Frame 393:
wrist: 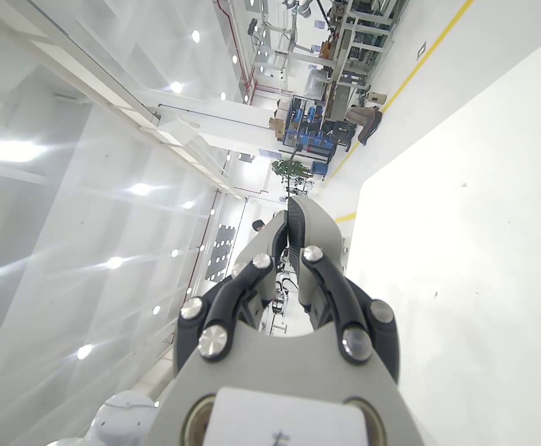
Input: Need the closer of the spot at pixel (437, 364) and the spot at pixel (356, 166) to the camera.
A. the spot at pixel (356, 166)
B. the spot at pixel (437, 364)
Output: B.
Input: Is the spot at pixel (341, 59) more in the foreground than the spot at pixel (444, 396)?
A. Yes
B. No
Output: B.
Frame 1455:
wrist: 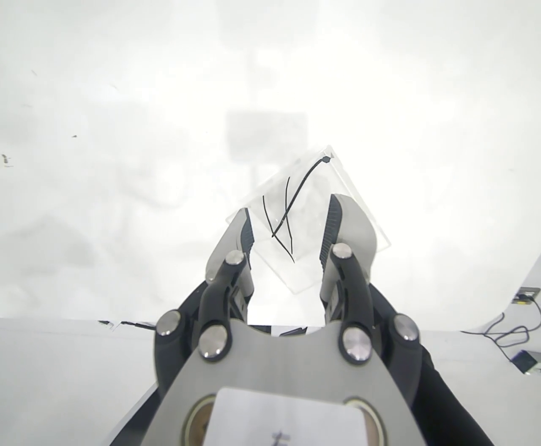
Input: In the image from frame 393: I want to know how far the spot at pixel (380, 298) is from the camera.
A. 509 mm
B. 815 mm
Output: A.
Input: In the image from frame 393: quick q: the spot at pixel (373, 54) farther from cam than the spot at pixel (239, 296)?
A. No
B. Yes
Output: B.
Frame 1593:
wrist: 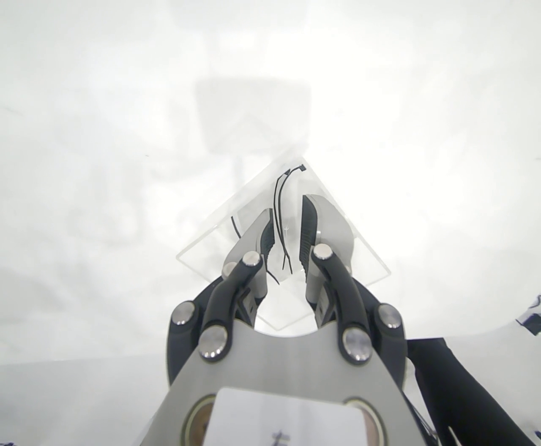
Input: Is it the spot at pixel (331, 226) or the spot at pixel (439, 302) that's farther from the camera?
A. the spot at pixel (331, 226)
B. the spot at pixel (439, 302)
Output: B.
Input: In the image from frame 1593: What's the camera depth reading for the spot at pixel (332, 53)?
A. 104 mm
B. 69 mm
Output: A.
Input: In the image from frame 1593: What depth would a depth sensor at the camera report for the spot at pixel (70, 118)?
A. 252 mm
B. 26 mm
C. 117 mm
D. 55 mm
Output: C.
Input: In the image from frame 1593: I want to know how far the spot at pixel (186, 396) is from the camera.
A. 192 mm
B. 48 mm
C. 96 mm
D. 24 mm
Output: B.
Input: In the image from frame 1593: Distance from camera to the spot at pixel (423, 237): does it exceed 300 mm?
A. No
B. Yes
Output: A.
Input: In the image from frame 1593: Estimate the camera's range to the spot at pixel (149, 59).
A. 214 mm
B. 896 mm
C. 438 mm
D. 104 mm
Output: D.
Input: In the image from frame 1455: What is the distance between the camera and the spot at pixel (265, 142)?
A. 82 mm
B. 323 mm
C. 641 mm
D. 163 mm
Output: D.
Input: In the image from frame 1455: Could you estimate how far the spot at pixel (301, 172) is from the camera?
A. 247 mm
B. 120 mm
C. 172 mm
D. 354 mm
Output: C.
